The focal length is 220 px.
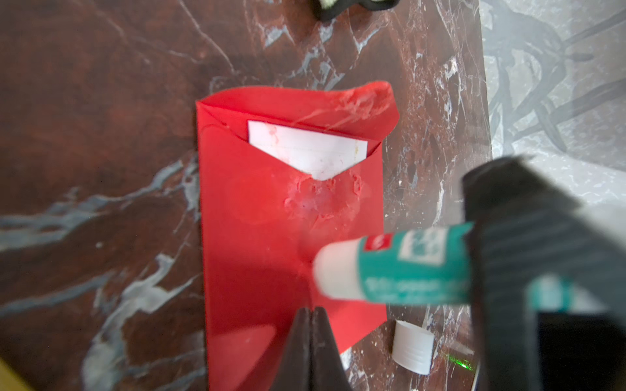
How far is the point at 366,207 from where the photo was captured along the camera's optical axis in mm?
131

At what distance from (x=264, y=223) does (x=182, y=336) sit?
42mm

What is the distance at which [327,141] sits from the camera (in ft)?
0.355

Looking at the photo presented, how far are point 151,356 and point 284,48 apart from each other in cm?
11.4

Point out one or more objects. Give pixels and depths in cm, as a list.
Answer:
- white cap (413,349): 13.9 cm
- red envelope (258,237): 8.4 cm
- glue stick (390,267): 7.1 cm
- white sheet (308,152): 10.1 cm

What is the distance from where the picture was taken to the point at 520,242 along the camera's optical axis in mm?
46

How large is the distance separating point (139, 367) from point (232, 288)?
0.030m

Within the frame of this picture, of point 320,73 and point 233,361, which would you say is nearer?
point 233,361

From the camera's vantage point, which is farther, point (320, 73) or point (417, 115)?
point (417, 115)

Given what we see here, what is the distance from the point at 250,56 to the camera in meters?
0.085

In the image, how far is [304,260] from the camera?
99 mm

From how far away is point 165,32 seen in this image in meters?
0.067

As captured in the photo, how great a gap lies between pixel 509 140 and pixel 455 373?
17.03 inches

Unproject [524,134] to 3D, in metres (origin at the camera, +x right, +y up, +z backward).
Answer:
(0.420, 0.111, -0.432)

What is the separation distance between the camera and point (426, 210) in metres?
0.197

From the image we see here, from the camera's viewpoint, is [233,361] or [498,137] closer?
[233,361]

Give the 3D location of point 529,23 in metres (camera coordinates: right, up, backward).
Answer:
(0.375, 0.276, -0.376)

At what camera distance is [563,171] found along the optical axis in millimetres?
415
